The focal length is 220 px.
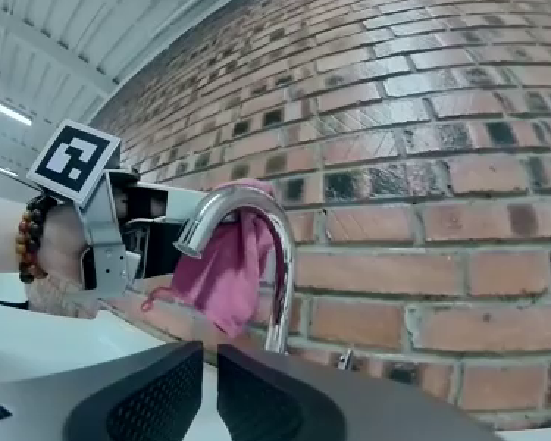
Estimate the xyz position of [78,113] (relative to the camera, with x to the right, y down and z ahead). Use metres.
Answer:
(-2.564, -1.559, 2.104)

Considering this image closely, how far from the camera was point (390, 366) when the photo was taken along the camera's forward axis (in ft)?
0.737

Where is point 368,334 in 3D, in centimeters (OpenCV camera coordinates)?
(11.6, 13.2, 24.9)

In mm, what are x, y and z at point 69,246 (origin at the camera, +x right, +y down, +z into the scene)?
(-167, 20, 131)

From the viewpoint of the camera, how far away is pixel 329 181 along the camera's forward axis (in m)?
0.346

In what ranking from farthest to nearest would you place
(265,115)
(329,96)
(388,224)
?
1. (265,115)
2. (329,96)
3. (388,224)

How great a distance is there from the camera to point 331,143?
369mm

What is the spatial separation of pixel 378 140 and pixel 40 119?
417.8cm

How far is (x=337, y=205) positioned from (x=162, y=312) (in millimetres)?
379

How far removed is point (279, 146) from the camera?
0.413 metres

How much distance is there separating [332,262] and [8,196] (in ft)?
11.391

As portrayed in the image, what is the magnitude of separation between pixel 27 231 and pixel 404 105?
0.508 metres

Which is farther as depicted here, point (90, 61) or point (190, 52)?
point (90, 61)

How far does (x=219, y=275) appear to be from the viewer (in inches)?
7.72

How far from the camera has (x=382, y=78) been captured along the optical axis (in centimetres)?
37.1

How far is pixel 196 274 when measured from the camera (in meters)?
0.186

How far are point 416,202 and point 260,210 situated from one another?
0.212 metres

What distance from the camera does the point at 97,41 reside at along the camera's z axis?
1328 millimetres

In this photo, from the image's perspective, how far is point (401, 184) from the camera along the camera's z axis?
29.9 cm

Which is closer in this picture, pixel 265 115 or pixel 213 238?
pixel 213 238

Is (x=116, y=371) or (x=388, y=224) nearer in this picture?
(x=116, y=371)

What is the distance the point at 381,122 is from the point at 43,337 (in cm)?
76.1

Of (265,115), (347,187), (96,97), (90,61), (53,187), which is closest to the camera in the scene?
(53,187)
